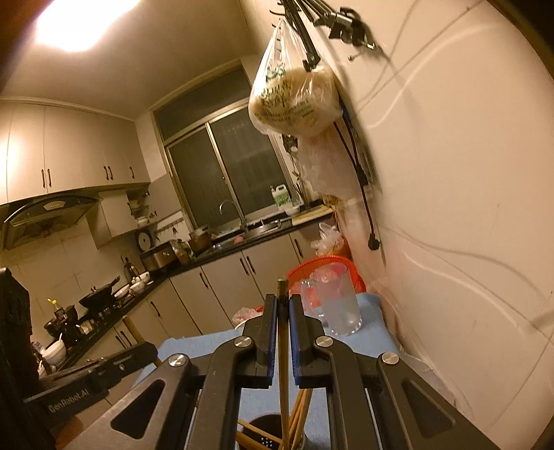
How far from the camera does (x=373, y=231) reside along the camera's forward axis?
0.592 m

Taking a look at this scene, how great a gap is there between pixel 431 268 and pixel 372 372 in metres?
0.363

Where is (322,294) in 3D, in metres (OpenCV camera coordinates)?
(0.086, 0.102, 0.425)

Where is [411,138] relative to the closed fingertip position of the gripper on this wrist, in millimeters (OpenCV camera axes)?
(199, -198, 121)

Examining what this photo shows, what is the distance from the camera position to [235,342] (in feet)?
0.263

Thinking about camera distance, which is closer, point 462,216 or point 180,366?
point 180,366

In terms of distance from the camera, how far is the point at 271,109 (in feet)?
1.443

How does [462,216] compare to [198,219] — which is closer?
[462,216]

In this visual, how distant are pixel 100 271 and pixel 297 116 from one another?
195.3cm

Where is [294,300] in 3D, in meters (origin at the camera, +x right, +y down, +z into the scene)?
(0.008, 0.031, 0.117)

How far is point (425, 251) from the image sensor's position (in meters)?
0.337

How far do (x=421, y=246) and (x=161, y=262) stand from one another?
1.755 metres

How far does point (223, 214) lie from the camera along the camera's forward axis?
2128 mm

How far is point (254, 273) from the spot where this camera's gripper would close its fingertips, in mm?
1466

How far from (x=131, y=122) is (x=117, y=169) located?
0.804 metres

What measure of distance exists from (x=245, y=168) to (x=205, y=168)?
428 mm

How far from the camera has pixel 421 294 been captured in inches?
15.59

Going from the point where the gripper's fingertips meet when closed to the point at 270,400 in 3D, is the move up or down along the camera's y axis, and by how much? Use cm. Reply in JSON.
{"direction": "down", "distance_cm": 25.7}

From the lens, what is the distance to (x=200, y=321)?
175.3cm

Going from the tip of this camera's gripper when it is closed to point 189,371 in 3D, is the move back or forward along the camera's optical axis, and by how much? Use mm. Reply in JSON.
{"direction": "back", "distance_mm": 65}

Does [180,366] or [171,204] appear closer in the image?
[180,366]

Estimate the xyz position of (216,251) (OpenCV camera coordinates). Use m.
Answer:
(-0.495, 0.056, 1.609)

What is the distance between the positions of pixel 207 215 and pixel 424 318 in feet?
6.943

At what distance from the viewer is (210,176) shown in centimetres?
203.0

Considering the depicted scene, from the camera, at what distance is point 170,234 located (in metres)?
2.103

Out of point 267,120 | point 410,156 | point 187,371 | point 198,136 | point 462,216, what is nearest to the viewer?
point 187,371

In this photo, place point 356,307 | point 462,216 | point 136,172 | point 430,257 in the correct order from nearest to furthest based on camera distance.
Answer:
point 462,216
point 430,257
point 356,307
point 136,172
